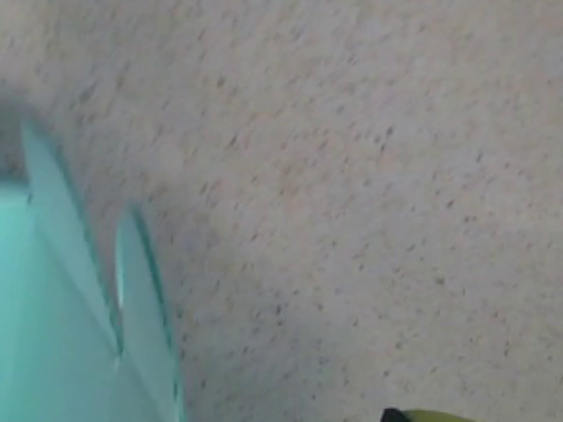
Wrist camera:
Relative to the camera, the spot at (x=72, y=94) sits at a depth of 0.27 metres.
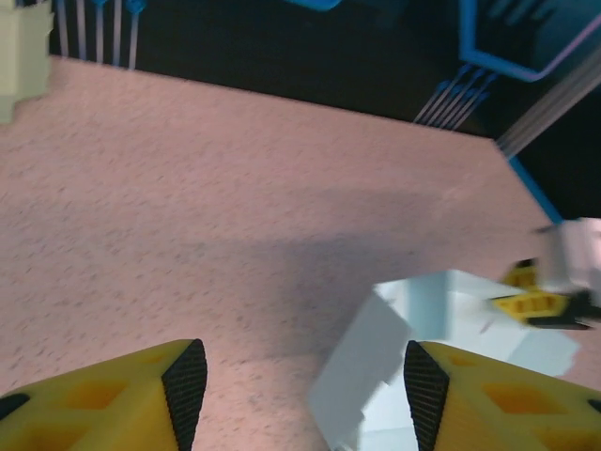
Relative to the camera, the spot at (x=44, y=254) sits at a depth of 0.30 metres.
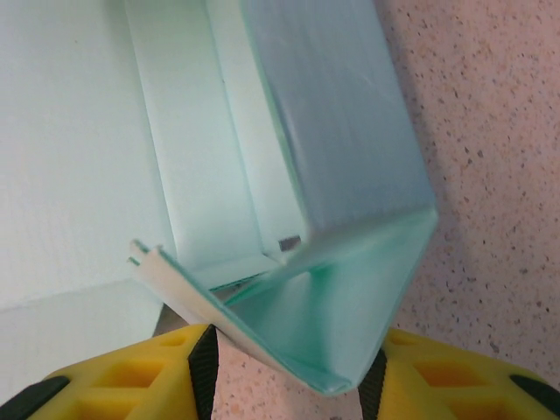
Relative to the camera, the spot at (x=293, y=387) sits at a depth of 0.16 metres.
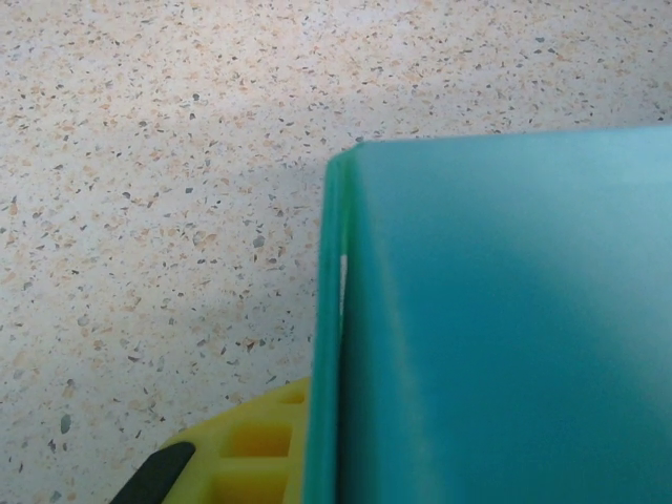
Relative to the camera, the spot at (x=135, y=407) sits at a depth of 0.13 metres.
